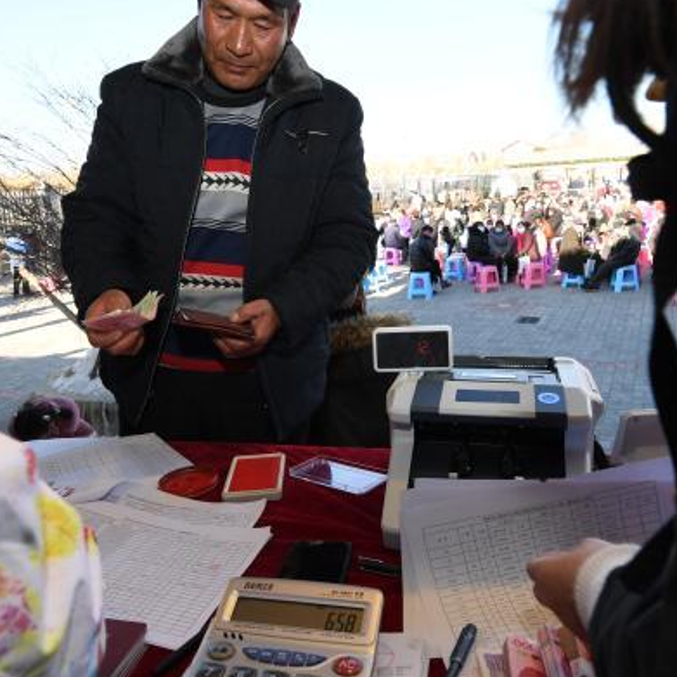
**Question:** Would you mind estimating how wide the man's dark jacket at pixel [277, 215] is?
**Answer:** Approx. 0.56 m.

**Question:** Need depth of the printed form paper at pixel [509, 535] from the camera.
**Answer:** Approx. 0.79 m.

